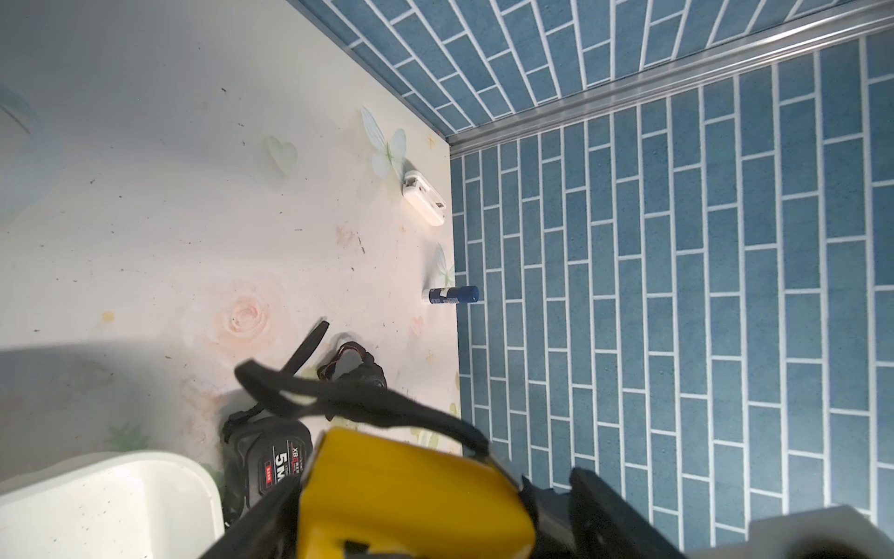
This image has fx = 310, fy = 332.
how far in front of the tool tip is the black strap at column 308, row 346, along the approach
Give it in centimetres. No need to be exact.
approximately 21 cm

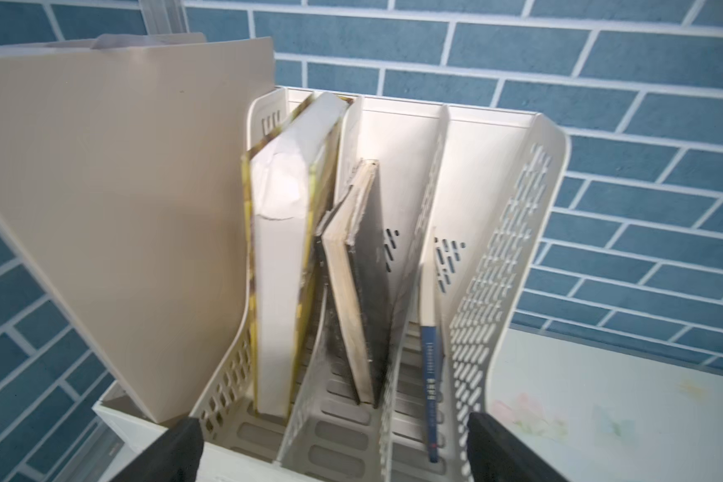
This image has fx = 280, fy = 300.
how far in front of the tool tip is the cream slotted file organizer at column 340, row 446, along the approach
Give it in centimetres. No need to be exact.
approximately 11 cm

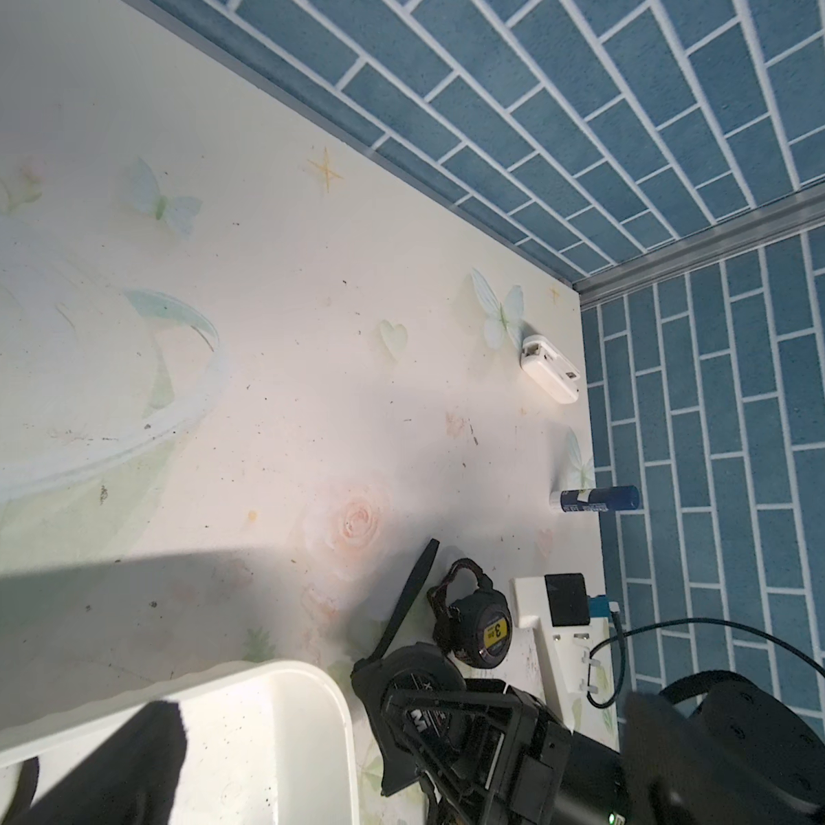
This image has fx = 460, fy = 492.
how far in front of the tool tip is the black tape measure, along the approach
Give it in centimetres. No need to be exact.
approximately 22 cm

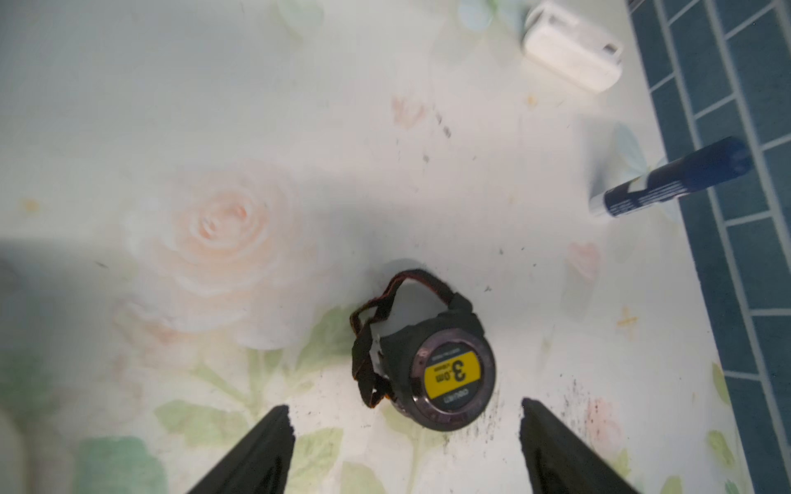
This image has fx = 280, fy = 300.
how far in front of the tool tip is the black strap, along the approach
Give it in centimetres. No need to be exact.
approximately 5 cm

